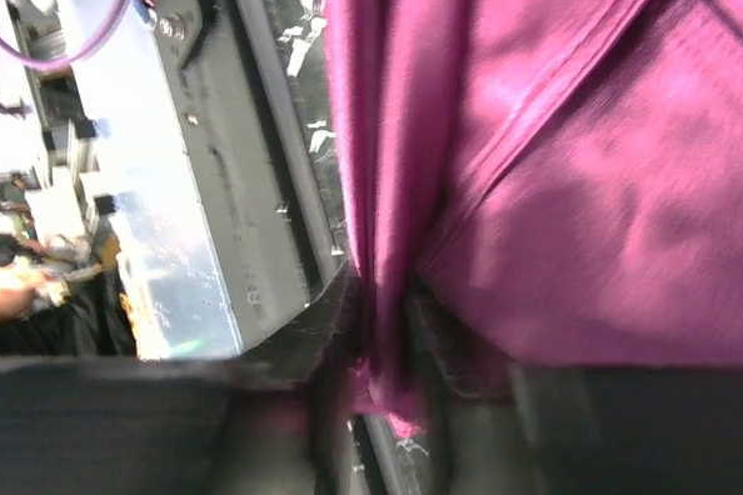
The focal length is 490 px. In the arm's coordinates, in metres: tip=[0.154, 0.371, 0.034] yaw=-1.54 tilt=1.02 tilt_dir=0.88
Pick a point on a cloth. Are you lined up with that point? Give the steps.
Cloth: at (554, 76)
Where the gripper would land, going straight down: (431, 259)
Gap right in the image ≈ 0.043 m
Gap up in the image ≈ 0.059 m
Image right, in the arm's axes = (cos(yaw), sin(yaw)) = (cos(-1.54), sin(-1.54)) = (0.031, -1.000)
Image up, in the arm's axes = (-sin(yaw), cos(yaw)) = (1.000, 0.031)
Move = gap right · image right + gap up · image up = 0.043 · (0.031, -1.000) + 0.059 · (1.000, 0.031) = (0.060, -0.041) m
Goal = tip + move = (0.154, 0.371) + (0.060, -0.041) = (0.214, 0.330) m
Distance to move = √(0.060² + (-0.041)²) = 0.073 m
Lined up (within 0.02 m)? 0.073 ≥ 0.02, so no
